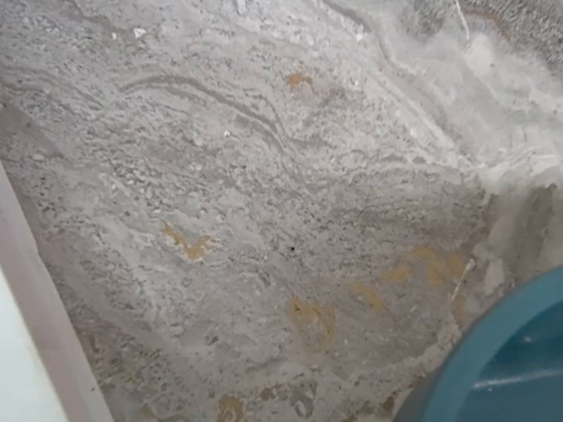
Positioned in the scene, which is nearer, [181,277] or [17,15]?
[181,277]

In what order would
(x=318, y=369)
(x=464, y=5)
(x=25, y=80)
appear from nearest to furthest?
(x=318, y=369) → (x=25, y=80) → (x=464, y=5)

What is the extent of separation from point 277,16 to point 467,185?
80 mm

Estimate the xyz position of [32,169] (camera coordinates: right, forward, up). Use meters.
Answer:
(-0.069, 0.157, 0.010)

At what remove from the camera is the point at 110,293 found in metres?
0.15

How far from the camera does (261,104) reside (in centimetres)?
16.8

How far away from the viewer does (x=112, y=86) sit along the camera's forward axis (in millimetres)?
167

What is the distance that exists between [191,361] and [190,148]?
5.9cm

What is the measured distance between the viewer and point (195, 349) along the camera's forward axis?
144 mm

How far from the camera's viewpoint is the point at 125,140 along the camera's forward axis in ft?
0.53

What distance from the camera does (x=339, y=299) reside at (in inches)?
5.93

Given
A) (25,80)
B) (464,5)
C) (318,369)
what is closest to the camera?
(318,369)

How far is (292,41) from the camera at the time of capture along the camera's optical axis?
17.6cm

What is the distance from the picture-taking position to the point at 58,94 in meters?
0.16

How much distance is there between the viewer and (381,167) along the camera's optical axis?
16.5cm

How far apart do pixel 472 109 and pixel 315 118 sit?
0.05m

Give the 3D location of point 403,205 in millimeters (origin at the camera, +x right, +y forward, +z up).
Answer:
(38, 162, 1)

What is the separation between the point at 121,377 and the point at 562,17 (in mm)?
185

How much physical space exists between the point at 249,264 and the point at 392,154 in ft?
0.18

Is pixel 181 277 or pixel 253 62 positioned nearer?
pixel 181 277

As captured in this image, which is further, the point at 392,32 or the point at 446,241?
the point at 392,32

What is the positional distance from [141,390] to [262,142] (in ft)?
0.25

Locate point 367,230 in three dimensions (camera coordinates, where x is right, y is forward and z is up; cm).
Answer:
(2.7, 15.8, -0.6)
